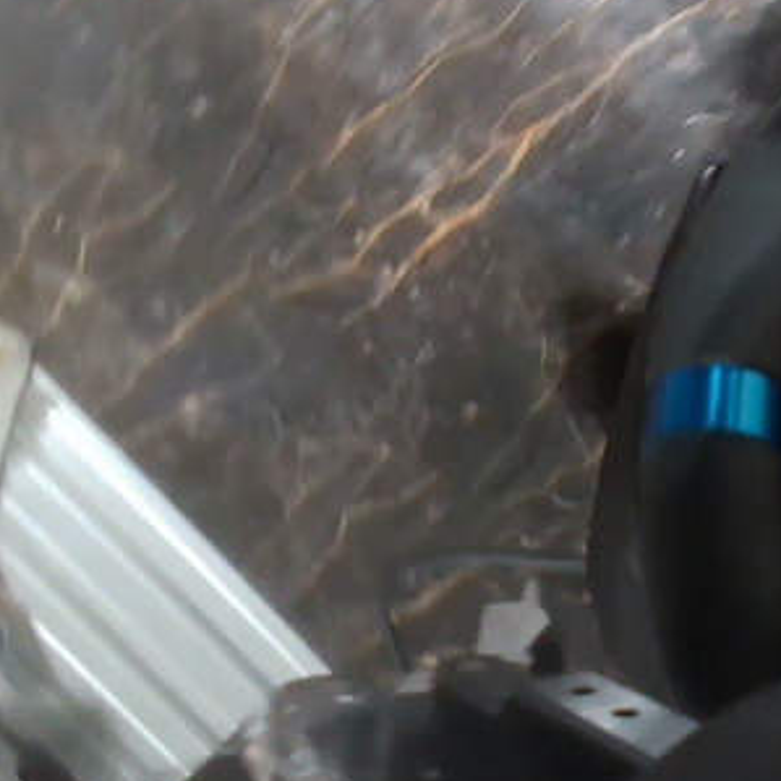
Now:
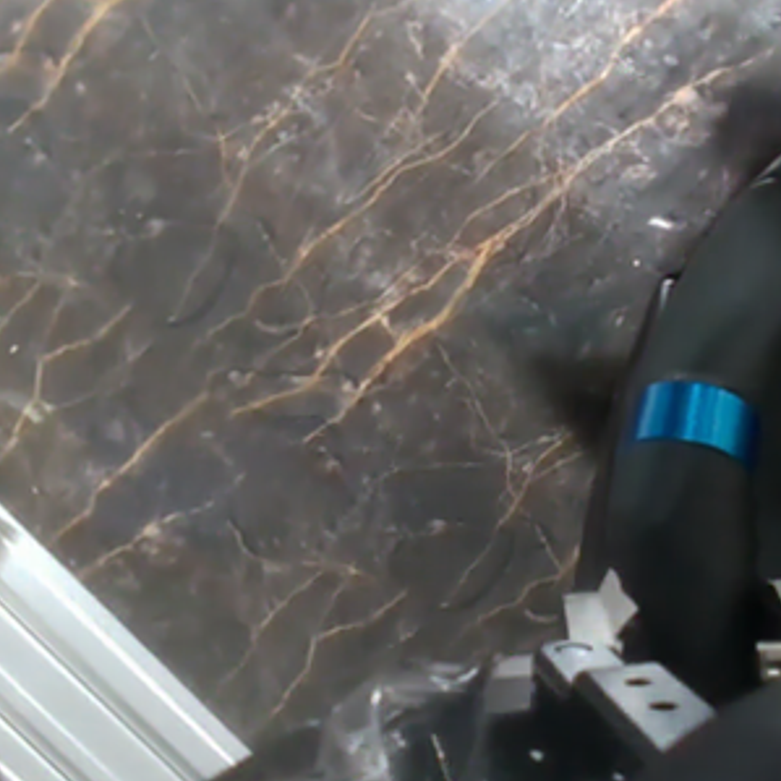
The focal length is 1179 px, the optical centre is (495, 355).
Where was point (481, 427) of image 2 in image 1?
[518, 315]
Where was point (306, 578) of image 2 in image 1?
[341, 457]
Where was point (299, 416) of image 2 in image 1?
[338, 299]
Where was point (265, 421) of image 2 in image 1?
[304, 304]
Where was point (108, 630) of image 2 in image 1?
[147, 502]
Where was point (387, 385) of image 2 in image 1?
[426, 271]
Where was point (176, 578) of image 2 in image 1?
[213, 453]
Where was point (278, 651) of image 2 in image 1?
[310, 527]
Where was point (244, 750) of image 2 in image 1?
[275, 621]
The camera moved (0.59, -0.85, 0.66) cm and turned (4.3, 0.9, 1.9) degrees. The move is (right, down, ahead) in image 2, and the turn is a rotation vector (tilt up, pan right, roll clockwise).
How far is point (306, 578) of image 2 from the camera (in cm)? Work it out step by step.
Match in image 1: (341, 457)
Lens distortion: small
With the camera's turn undone = (341, 457) rotated by (-4.3, -0.9, -1.9) degrees = (326, 553)
Shift in y = 553 - 578 = -25 px
Pixels from centre = 553 - 355 = 198 px
Depth = (focal length * move down - pixels from centre * move ahead) / shift = (1179 * (-0.85) - 198 * 0.66) / (-25) = (-1002.15 - 130.68) / (-25) = -1132.83 / (-25) = 45.3 cm
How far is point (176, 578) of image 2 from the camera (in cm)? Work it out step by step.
Match in image 1: (213, 453)
Lens distortion: small
With the camera's turn undone = (213, 453) rotated by (-4.3, -0.9, -1.9) degrees = (196, 553)
Shift in y = 553 - 578 = -25 px
Pixels from centre = 553 - 355 = 198 px
Depth = (focal length * move down - pixels from centre * move ahead) / shift = (1179 * (-0.85) - 198 * 0.66) / (-25) = (-1002.15 - 130.68) / (-25) = -1132.83 / (-25) = 45.3 cm
